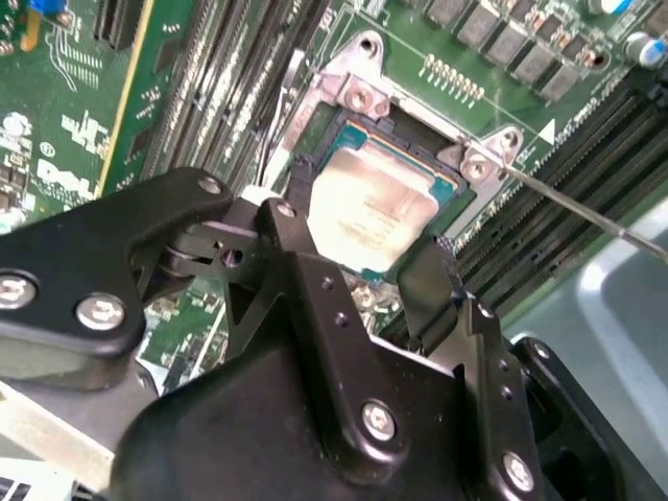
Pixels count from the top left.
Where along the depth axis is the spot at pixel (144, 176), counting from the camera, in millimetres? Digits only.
150
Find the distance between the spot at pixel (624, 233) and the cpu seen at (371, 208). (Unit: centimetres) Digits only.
9.8
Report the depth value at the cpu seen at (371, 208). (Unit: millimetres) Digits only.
148
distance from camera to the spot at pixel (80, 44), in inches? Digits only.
5.0
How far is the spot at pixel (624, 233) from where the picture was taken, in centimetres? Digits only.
15.5
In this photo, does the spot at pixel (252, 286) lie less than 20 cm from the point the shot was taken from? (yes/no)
Yes
